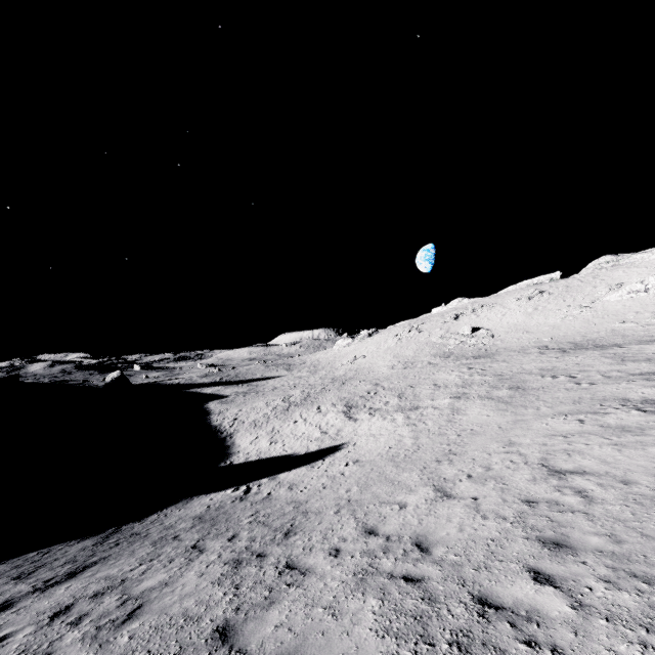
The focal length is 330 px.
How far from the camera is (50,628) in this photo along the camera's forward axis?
6.24 m

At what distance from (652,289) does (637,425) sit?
4123 centimetres

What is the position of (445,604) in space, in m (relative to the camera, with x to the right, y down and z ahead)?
(1.74, 4.06, 4.81)

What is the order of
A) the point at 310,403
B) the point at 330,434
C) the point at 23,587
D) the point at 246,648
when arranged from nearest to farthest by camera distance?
the point at 246,648 → the point at 23,587 → the point at 330,434 → the point at 310,403

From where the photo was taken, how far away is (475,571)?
5.52m

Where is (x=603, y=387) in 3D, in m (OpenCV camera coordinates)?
(14.76, 3.20, 17.53)

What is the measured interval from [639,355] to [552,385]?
341 inches

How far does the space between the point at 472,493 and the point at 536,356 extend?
2846 cm

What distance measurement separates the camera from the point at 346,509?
10.6 m

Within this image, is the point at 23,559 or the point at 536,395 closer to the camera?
the point at 23,559

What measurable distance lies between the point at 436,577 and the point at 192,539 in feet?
27.5

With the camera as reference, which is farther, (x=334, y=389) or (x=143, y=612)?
(x=334, y=389)

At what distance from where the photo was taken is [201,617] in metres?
5.74

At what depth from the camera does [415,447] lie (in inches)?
658

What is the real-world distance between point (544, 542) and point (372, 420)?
65.4 feet

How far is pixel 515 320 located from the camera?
5019 centimetres

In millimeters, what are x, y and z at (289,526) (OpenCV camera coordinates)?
(-1182, 6130, 10086)

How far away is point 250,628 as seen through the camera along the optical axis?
16.9 feet

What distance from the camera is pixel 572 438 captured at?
463 inches

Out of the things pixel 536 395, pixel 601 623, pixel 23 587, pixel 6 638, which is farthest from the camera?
pixel 536 395

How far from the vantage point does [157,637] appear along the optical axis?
537 cm

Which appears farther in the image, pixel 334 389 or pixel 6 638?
pixel 334 389

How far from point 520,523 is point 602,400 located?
41.5ft
